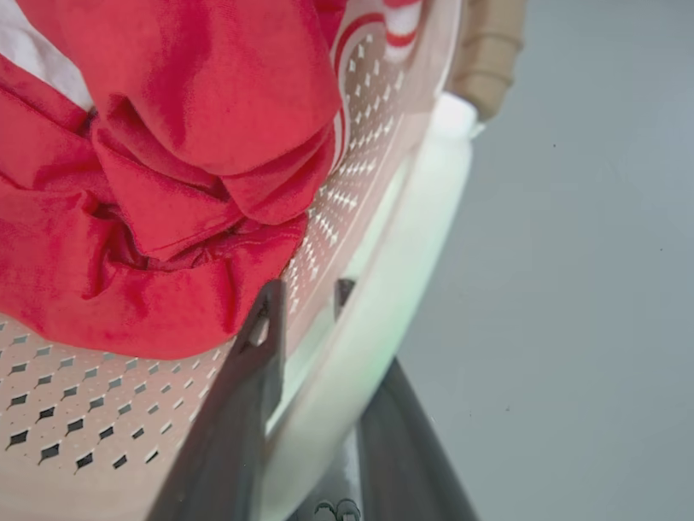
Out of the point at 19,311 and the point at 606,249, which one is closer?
the point at 19,311

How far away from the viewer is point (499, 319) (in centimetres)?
44.6

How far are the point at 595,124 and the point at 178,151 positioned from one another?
44.4cm

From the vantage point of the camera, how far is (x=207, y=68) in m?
0.165

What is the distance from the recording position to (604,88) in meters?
0.458

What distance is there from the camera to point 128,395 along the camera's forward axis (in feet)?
0.617

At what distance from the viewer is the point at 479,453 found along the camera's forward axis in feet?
1.296

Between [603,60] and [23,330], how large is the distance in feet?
1.826

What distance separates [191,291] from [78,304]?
54mm

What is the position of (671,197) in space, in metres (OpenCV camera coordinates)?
(0.340, -0.066, 0.469)

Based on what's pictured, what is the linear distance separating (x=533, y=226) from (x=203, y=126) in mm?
378

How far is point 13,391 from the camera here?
0.558ft

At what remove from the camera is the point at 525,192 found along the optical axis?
17.79 inches

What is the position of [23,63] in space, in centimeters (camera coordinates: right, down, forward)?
(-15.2, -9.4, 18.0)

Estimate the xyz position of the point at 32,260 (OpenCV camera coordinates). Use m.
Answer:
(-0.152, 0.000, 0.186)

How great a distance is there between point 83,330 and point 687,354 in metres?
0.567

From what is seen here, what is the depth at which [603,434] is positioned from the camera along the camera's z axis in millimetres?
457

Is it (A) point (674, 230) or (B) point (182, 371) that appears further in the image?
(A) point (674, 230)

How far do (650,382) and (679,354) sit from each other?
0.142ft

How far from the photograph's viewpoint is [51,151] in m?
0.182

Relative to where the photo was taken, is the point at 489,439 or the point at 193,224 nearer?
the point at 193,224
